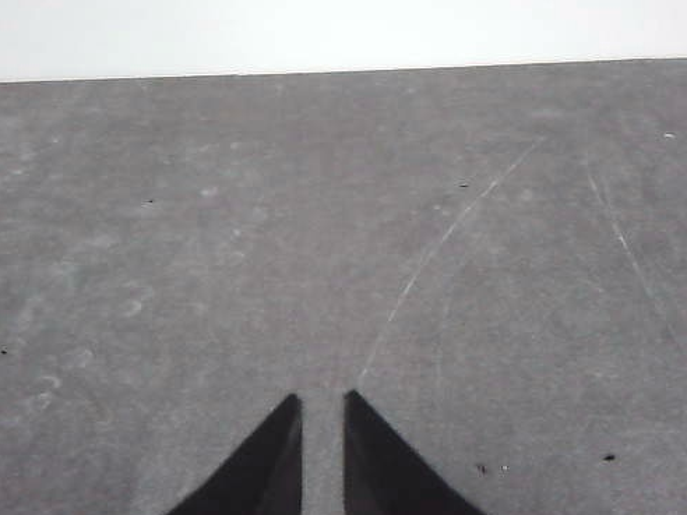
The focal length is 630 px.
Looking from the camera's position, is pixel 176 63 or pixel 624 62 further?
pixel 624 62

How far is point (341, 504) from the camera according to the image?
0.241m

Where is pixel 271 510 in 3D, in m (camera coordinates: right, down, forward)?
(-0.010, 0.035, 0.086)

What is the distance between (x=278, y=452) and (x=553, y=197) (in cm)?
40.5

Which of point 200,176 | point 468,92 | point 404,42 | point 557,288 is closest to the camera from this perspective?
point 557,288

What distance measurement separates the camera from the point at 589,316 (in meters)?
0.344

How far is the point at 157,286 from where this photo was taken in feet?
1.182

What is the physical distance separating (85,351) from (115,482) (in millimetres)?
88

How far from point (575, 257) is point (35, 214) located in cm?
35.9

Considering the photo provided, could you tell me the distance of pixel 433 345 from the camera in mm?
321

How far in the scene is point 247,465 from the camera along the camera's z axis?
9.1 centimetres

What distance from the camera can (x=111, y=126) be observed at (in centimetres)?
56.9

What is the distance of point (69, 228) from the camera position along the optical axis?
415mm

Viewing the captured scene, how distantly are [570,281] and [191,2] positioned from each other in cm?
48.8

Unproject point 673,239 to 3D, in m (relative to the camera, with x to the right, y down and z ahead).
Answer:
(0.210, -0.012, 0.412)

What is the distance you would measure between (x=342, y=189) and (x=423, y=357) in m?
0.190

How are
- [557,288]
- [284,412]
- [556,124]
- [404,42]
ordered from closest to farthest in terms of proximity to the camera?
1. [284,412]
2. [557,288]
3. [556,124]
4. [404,42]

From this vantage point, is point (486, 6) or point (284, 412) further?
point (486, 6)

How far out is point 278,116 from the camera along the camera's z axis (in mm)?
596

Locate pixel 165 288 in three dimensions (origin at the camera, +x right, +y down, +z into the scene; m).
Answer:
(-0.103, 0.018, 0.359)

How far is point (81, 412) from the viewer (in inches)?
10.94

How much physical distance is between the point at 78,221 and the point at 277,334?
0.608 feet

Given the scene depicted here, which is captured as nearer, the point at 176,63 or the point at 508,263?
the point at 508,263
